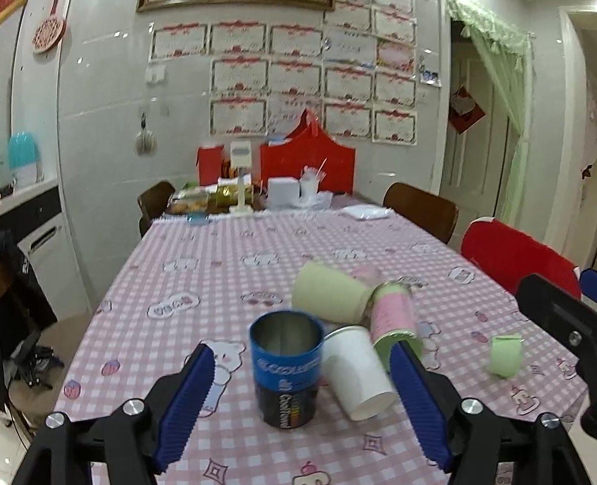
farther-by pixel (208, 46) vs pixel (282, 325) (centimeters) ... 85.8
depth offset pixel (339, 201) relative to pixel (305, 406) (centimeters) ... 89.7
farther from lens, pixel (487, 135) or pixel (354, 463) ... pixel (487, 135)
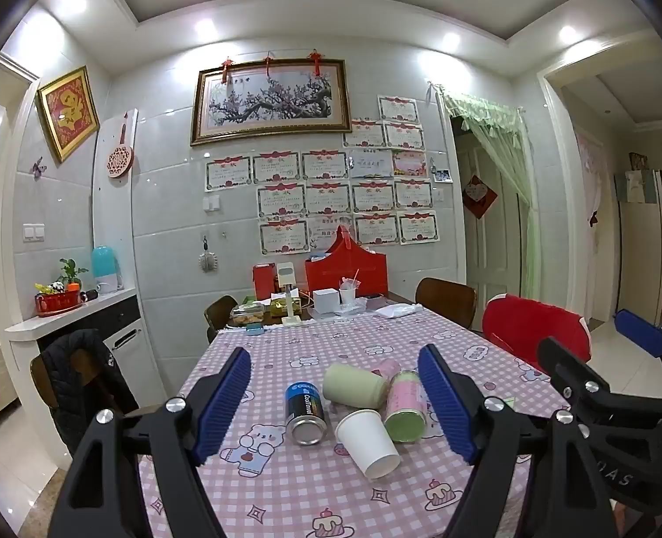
farther-by pixel (514, 192) vs pixel (491, 104) (centimeters) ... 30.2
depth offset pixel (440, 432) relative to pixel (354, 492) (centimeters) ... 9.5
farther from lens, pixel (470, 189) or pixel (289, 497) ... pixel (470, 189)
